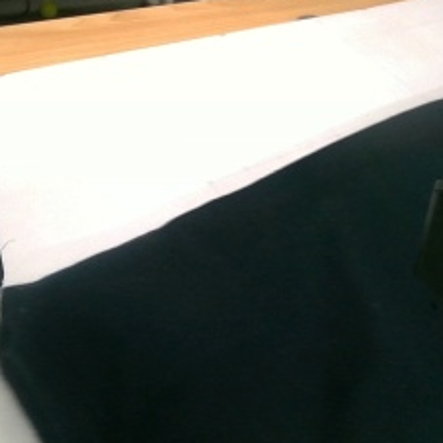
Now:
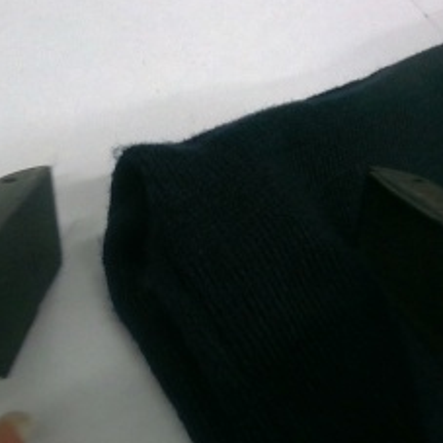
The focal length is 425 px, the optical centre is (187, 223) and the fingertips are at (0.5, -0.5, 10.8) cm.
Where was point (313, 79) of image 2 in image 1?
[130, 228]
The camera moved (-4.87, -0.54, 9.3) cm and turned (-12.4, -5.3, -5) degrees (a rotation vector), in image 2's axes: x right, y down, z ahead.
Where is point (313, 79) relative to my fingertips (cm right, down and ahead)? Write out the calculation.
Match in image 1: (130, 228)
Lens distortion: small
Without the rotation = (130, 228) rotated by (12.4, 5.3, 5) degrees = (173, 132)
Parallax in x = 173 − 313 = -140 px
Pixels from centre = 173 − 187 = -14 px
Depth = (focal length × move right − pixels from centre × move ahead) / parallax = (425 × (-4.87) − (-14) × 9.3) / (-140) = (-2069.75 − (-130.2)) / (-140) = -1939.55 / (-140) = 13.9 cm
Right of the camera = (x − centre x) × depth / focal length = (313 − 187) × 13.9 / 425 = 4.1 cm
Down from the camera = (y − centre y) × depth / focal length = (79 − 223) × 13.9 / 425 = -4.7 cm
Offset = (right, down, depth) − fingertips = (4.1, -4.7, 13.9) − (0.5, -0.5, 10.8) = (3.6, -4.2, 3.1) cm
Is that point where the fingertips would close? no
